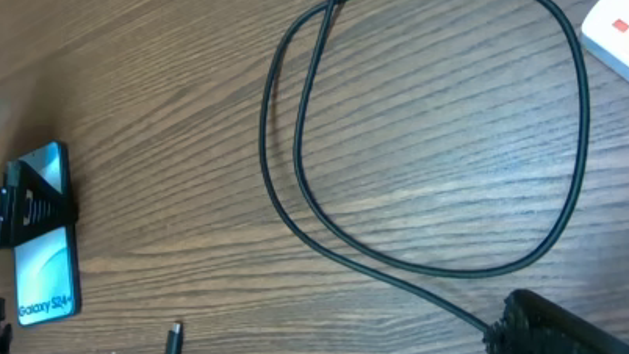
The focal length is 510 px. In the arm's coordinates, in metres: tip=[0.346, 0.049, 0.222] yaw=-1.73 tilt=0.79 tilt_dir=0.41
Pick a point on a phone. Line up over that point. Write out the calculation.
Phone: at (47, 273)
Going straight down, the gripper lands at: (449, 262)
Gap right in the image ≈ -0.334 m
Gap up in the image ≈ -0.018 m
Image right, in the arm's axes = (cos(yaw), sin(yaw)) = (cos(-1.73), sin(-1.73)) = (-0.159, -0.987)
Image up, in the arm's axes = (-sin(yaw), cos(yaw)) = (0.987, -0.159)
Move = gap right × image right + gap up × image up = -0.334 × (-0.159, -0.987) + (-0.018) × (0.987, -0.159) = (0.035, 0.333) m
Goal = tip + move = (0.346, 0.049) + (0.035, 0.333) = (0.381, 0.382) m
Length of the move = √(0.035² + 0.333²) = 0.335 m
Lined up already (within 0.02 m)? 0.335 ≥ 0.02, so no
